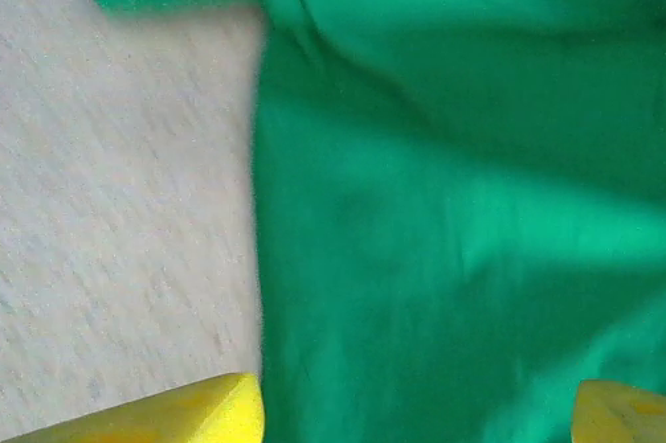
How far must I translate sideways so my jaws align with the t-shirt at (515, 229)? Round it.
Laterally, the t-shirt at (515, 229) lies away from the gripper tips by 5 cm right.
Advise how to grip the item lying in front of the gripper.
Pinch a raised fold or an edge of the cloth gently and lift slowly so that it doesn't slip or snag.
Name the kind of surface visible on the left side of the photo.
A pale, light grey surface with faint streaks.
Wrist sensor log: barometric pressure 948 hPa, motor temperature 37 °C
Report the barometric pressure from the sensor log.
The barometric pressure is 948 hPa.
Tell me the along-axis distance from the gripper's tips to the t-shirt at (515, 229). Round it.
For the fingertips to be even with the t-shirt at (515, 229), the arm must advance 17 cm.
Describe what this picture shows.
A piece of green fabric, possibly a garment, lies on a pale surface, with two yellow gripper fingertips at the bottom edge.
